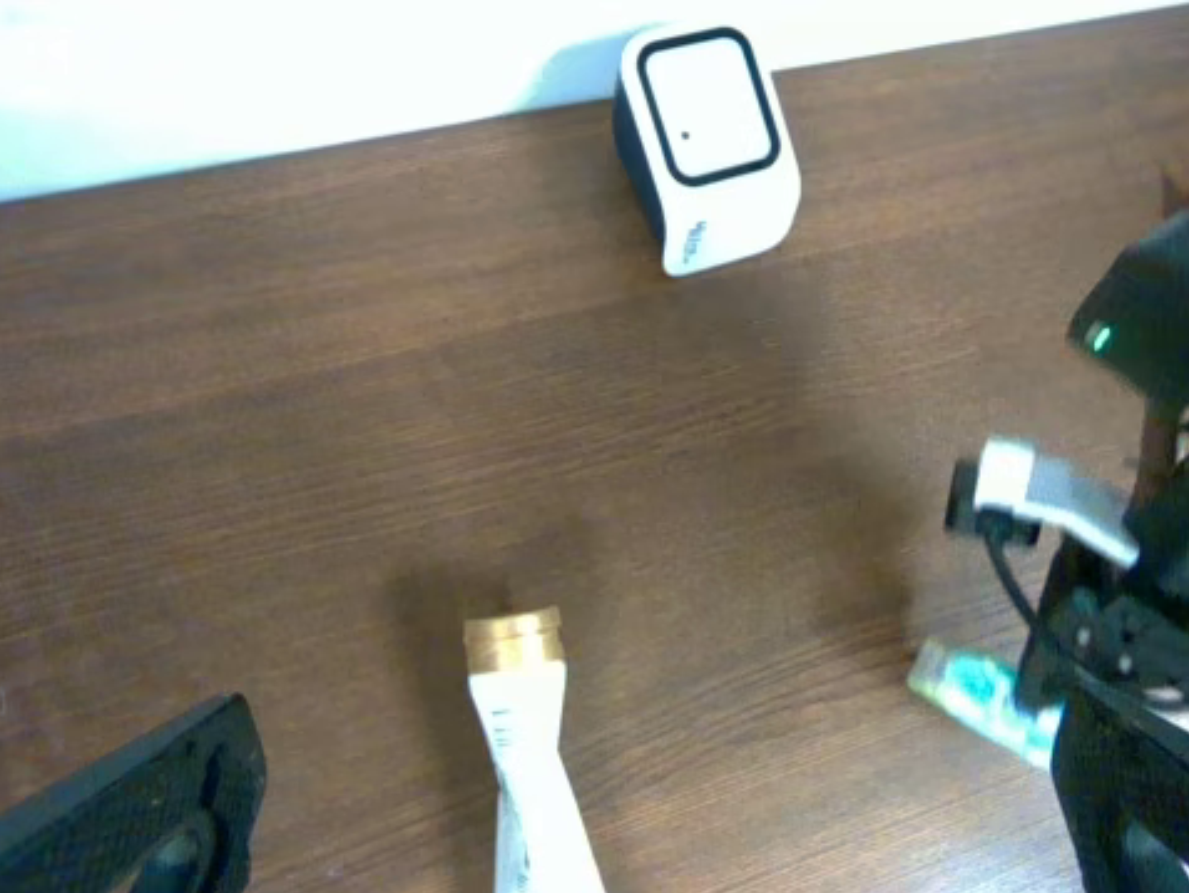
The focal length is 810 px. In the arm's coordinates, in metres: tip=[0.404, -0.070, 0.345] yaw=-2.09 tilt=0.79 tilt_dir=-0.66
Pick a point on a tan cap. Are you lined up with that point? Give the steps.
Tan cap: pixel (516, 643)
Spot straight below the gripper: (567, 725)
Offset right in the picture ≈ -0.028 m
Offset up in the picture ≈ 0.037 m
Picture right, in the arm's axes = (cos(yaw), sin(yaw)) = (cos(-2.09), sin(-2.09)) = (-0.496, -0.868)
Picture up, in the arm's axes = (-sin(yaw), cos(yaw)) = (0.868, -0.496)
Move = offset right * picture right + offset up * picture up = -0.028 * (-0.496, -0.868) + 0.037 * (0.868, -0.496) = (0.046, 0.006) m
Goal = tip + move = (0.404, -0.070) + (0.046, 0.006) = (0.450, -0.064) m
Length of the move = sqrt(0.046^2 + 0.006^2) = 0.046 m
Lined up (within 0.02 m)? 0.046 >= 0.02, so no
